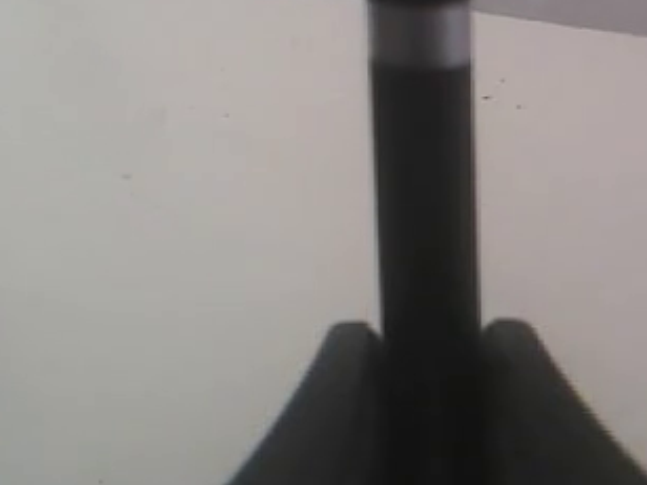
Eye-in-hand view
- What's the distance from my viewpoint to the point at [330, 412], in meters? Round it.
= 0.10
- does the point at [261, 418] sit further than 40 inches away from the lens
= No.
